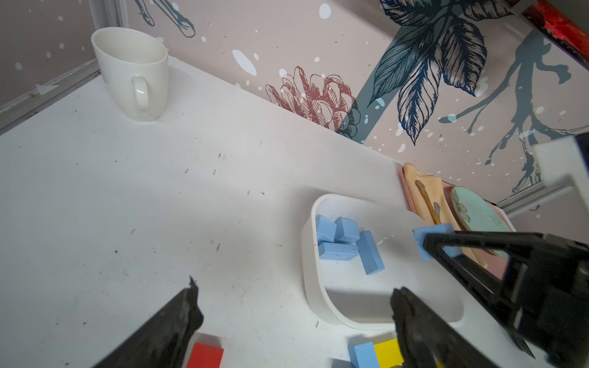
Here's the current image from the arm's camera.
Operator: Turn this photo 90° to the right: does the red block located at (205,355) end up below or above the blue bar block located at (373,263)?
Robot: above
Operator: Suppose the red block located at (205,355) is centered in the frame; which way should the camera turn to center the blue bar block located at (373,263) instead, right or left?
Robot: right
Operator: A robot reported the blue bar block located at (373,263) as the less distant object compared with the red block located at (205,355). Was that report accurate?
Robot: no
Operator: Is the gripper's right side, from the camera's view, the side facing the blue cube located at (326,226)?
Robot: yes
